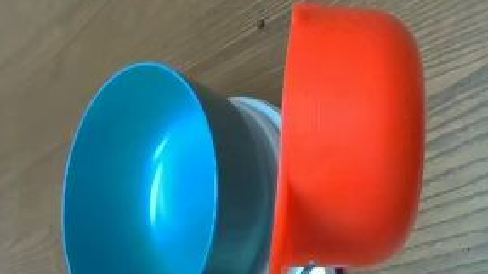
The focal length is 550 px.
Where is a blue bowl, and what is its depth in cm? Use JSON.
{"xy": [167, 181], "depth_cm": 41.5}
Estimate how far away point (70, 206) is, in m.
0.390
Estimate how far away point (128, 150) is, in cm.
41.0
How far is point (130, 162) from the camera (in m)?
0.413
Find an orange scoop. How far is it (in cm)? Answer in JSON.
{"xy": [352, 138], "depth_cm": 8.7}
